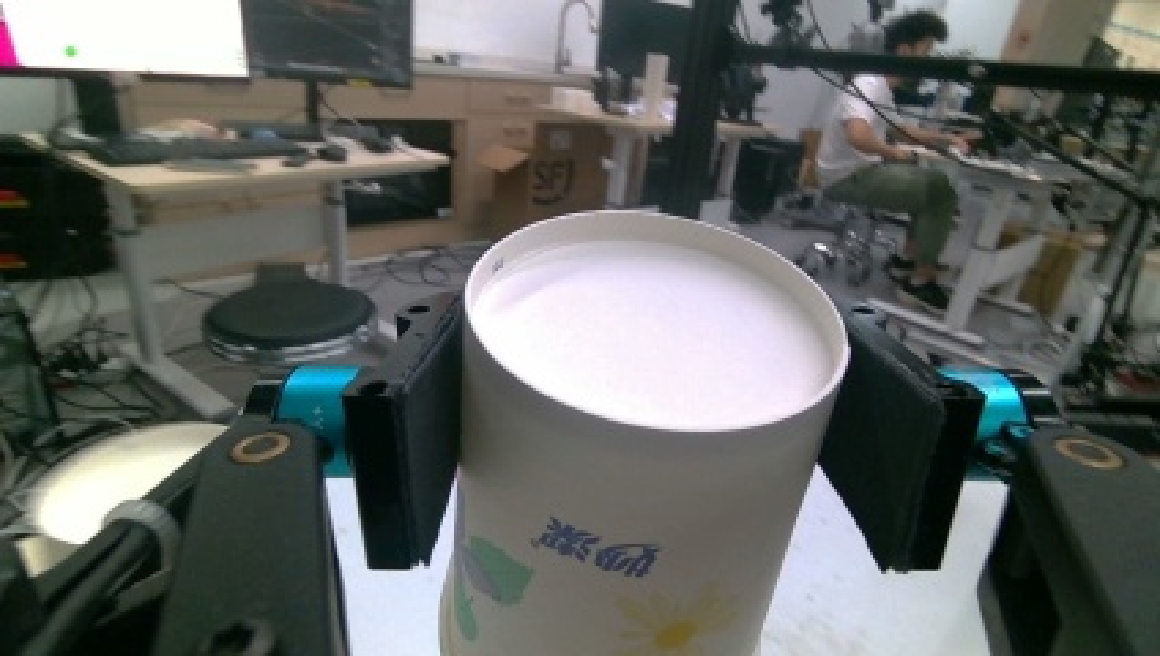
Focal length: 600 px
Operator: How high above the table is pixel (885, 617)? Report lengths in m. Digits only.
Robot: 0.000
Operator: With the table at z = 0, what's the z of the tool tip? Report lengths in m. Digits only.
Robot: 0.247
